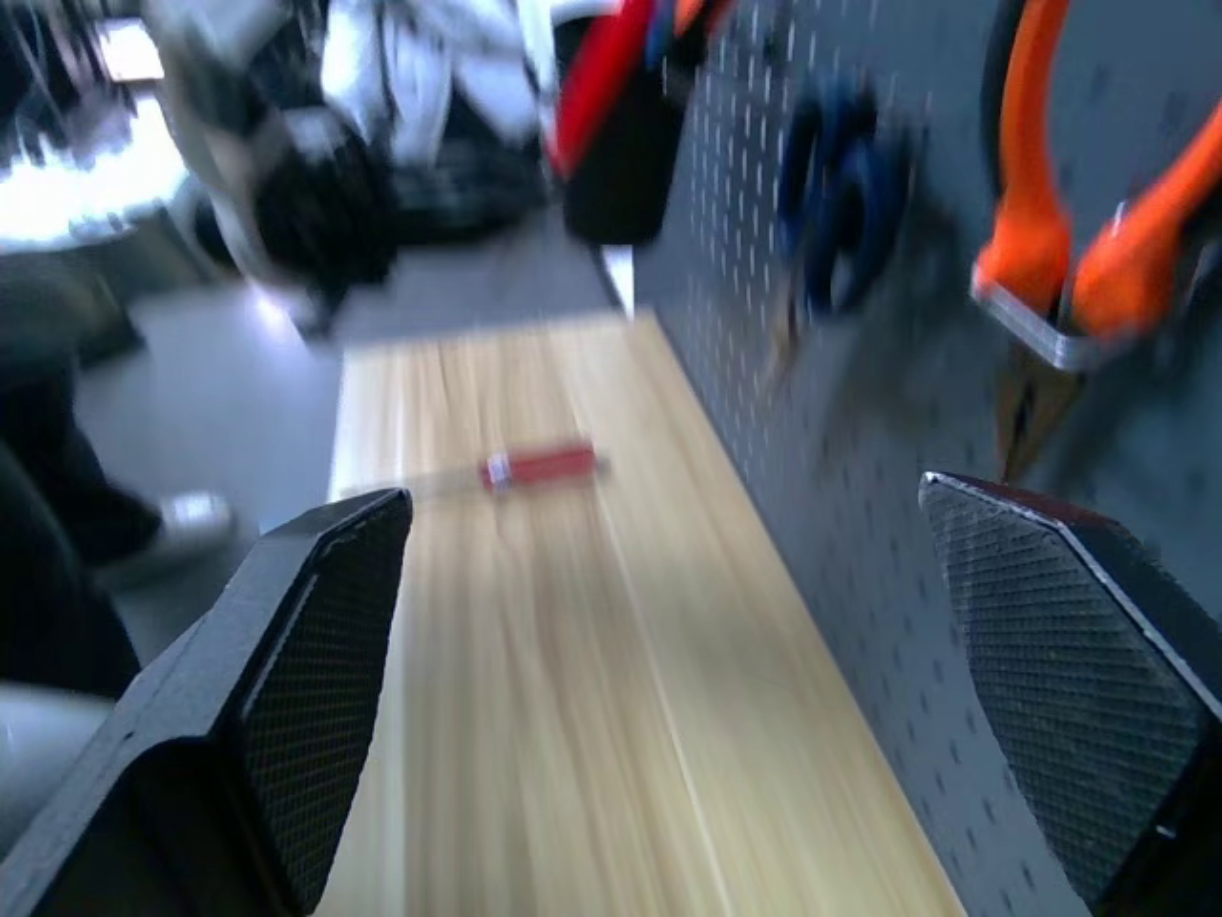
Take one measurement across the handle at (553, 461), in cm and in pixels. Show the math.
Physical size ~ 8.6 cm
Edges: (480, 476), (594, 454)
Size in the image = sqrt((594 - 480)**2 + (476 - 454)**2) = 116 px
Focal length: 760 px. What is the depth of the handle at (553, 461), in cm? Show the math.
Distance from the camera = focal length * physical size / size in the image = 760 * 8.6 / 116 = 56.3 cm
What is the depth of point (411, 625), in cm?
45.2
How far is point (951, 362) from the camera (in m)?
0.251
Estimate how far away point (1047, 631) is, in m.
0.077
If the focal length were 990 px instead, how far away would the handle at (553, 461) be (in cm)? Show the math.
Distance from the camera = focal length * physical size / size in the image = 990 * 8.6 / 116 = 73.4 cm
